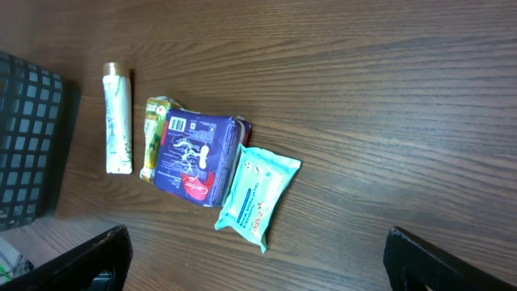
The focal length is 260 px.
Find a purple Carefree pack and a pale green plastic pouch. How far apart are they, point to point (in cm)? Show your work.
Purple Carefree pack: at (203, 137), depth: about 35.4 cm
Pale green plastic pouch: at (266, 170), depth: about 34.0 cm
Offset across the image: about 9.4 cm
Depth offset = 35.4 - 34.0 = 1.4 cm
Straight-line distance = sqrt(offset across the image^2 + depth offset^2) = sqrt(9.4^2 + 1.4^2) = 9.5 cm
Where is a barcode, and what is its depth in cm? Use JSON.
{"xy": [176, 125], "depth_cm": 38.2}
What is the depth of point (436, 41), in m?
0.287
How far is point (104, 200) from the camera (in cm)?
53.1
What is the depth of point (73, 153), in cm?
60.6
